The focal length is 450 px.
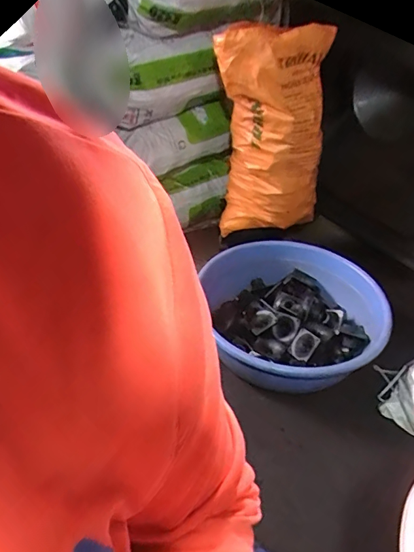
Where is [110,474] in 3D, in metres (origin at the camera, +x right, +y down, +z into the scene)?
(-0.041, 0.084, 0.188)

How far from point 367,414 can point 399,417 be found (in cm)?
9.9

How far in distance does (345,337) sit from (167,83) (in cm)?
117.8

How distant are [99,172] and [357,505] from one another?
4.494 ft

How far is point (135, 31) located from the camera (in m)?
1.677

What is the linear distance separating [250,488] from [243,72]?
1.704 metres

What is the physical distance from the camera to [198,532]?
0.877 ft

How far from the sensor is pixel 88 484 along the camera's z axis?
0.182m

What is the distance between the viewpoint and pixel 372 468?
1.301 metres

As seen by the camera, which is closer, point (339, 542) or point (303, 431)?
point (339, 542)

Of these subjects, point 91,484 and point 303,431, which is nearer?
point 91,484

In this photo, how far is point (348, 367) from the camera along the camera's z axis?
1323mm

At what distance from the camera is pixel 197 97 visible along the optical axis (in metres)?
2.037

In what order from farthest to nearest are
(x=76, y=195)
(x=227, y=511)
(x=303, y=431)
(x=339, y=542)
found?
(x=303, y=431), (x=339, y=542), (x=227, y=511), (x=76, y=195)

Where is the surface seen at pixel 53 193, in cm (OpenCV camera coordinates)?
(-5.6, -3.0, 16.4)

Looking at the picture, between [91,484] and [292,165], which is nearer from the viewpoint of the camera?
[91,484]

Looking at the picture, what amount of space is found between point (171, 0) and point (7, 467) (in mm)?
1757

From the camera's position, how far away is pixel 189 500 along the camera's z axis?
0.255 metres

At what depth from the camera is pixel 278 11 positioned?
2240mm

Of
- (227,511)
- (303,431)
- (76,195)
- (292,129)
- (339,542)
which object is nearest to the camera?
(76,195)

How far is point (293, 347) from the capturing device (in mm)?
1448

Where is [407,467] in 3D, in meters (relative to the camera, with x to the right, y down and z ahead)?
(0.568, 0.543, 1.268)

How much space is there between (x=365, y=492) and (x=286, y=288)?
0.741 metres
